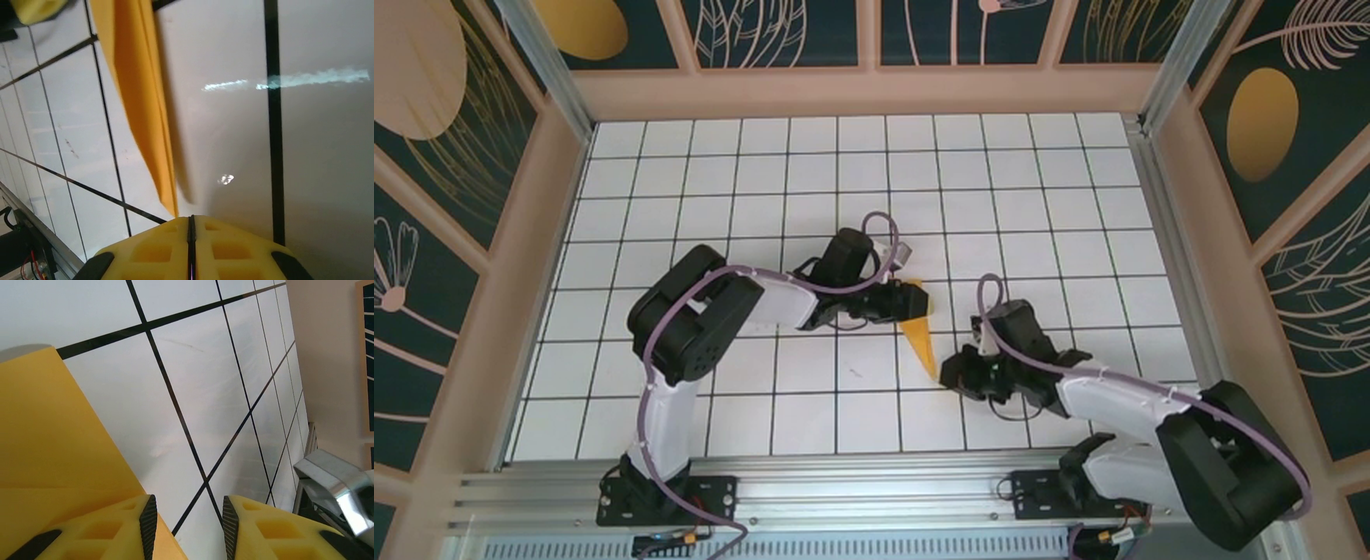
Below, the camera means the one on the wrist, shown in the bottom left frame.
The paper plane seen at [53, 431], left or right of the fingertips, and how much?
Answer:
Something like 0.045 m left.
